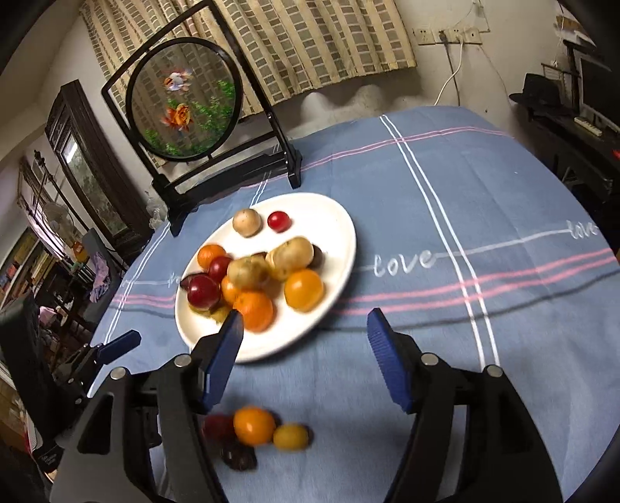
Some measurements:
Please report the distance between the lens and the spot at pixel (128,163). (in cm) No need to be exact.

about 121 cm

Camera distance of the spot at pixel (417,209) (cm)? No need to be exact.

about 27 cm

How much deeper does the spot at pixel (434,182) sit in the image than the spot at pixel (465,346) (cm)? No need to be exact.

about 13 cm

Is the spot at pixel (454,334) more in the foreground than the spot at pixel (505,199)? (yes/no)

yes

